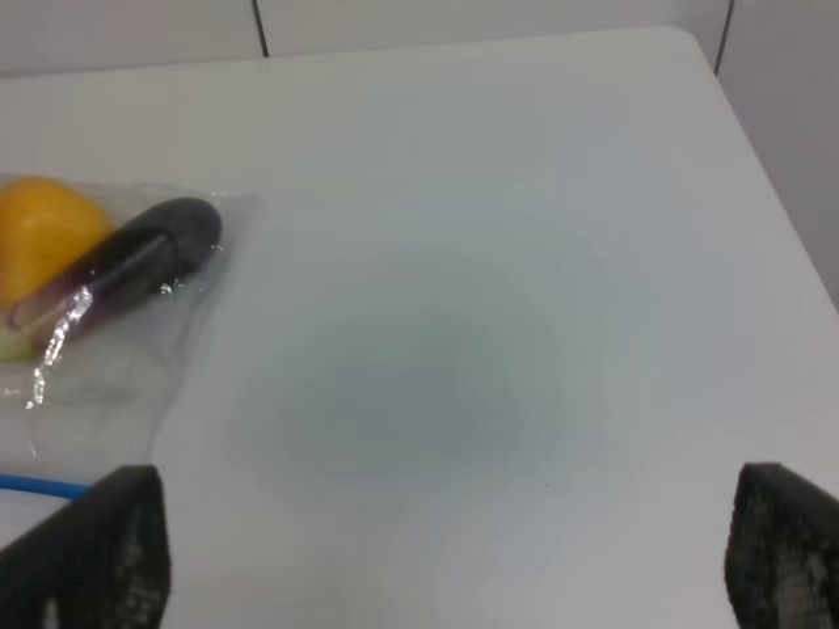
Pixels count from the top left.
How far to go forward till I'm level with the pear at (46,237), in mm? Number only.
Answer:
356
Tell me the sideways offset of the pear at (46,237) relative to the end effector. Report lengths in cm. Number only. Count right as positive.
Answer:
-21.0
